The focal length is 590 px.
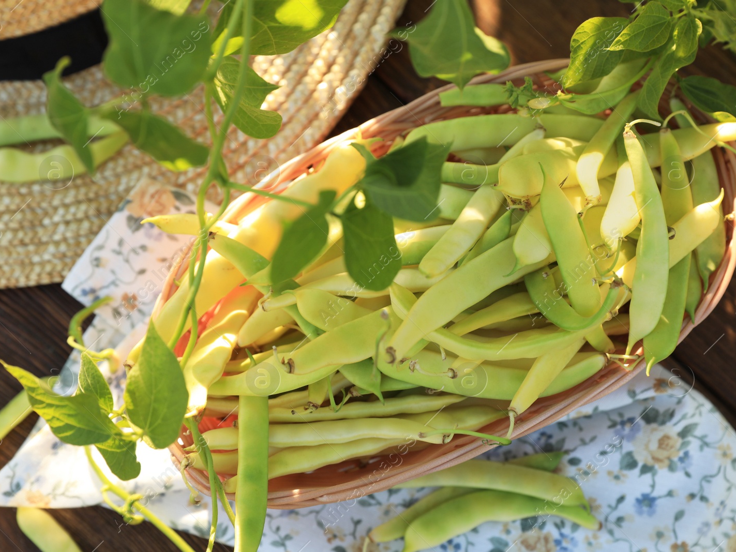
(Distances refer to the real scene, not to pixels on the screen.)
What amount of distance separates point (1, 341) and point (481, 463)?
0.55 metres

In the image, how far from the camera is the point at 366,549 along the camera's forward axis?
59 cm

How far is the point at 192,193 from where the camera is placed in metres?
0.65

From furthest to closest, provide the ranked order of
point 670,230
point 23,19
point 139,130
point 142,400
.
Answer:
point 23,19 → point 670,230 → point 142,400 → point 139,130

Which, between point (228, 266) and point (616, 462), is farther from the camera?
point (616, 462)

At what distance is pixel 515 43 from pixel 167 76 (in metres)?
0.51

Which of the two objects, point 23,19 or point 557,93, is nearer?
point 557,93

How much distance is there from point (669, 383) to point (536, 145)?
0.28 meters

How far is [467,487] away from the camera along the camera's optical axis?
60 cm

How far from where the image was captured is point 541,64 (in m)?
0.52

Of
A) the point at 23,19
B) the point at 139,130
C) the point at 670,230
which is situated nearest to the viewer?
the point at 139,130

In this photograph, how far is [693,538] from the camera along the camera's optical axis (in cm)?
57

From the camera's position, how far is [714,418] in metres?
0.57

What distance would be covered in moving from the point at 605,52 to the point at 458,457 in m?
0.33

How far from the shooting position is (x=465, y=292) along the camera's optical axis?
1.39ft

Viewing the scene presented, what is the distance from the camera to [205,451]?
435 millimetres

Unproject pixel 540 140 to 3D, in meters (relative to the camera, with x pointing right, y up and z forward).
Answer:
(0.14, 0.11, 0.47)

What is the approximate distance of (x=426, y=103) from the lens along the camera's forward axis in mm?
537

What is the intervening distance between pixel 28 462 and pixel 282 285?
45cm

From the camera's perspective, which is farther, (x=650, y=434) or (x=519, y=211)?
(x=650, y=434)

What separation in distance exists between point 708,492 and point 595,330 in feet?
0.84

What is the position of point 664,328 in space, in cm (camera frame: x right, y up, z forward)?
(23, -4, 45)

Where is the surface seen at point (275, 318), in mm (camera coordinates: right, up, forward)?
(-74, -34, 476)
